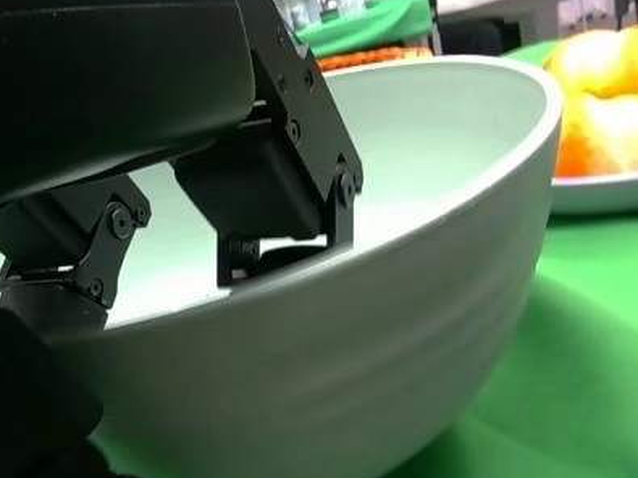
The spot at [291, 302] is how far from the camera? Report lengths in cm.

8.7

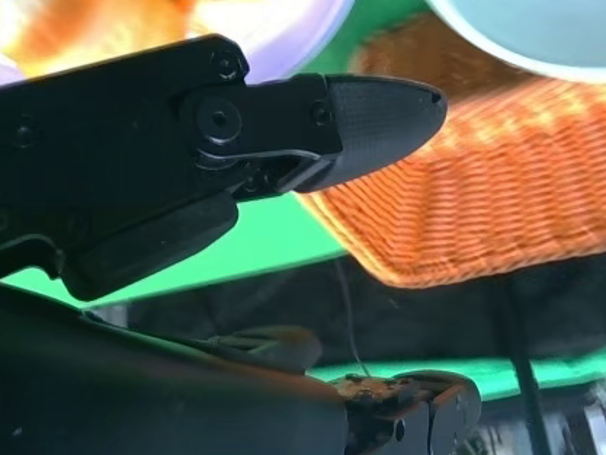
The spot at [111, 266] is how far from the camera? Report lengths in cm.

7.9

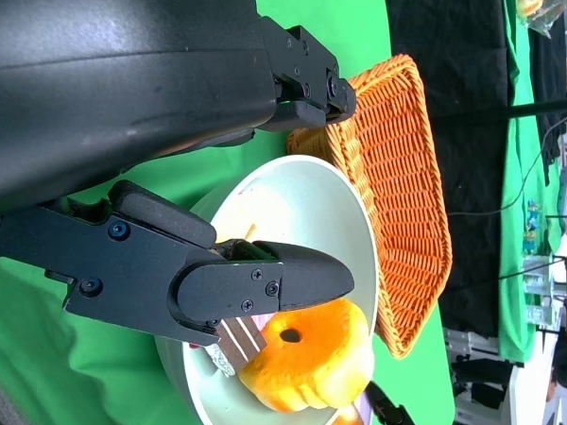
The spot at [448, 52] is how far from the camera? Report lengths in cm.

79.0

